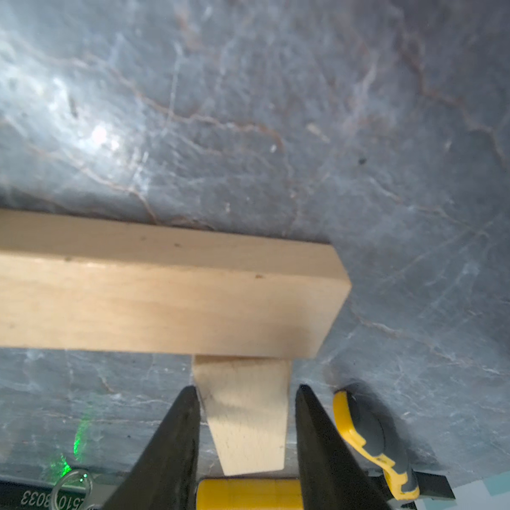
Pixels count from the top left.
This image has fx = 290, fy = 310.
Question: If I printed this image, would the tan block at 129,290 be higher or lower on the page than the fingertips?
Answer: Higher

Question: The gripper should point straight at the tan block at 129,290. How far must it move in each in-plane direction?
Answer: Left 1.0 inches / up 2.0 inches

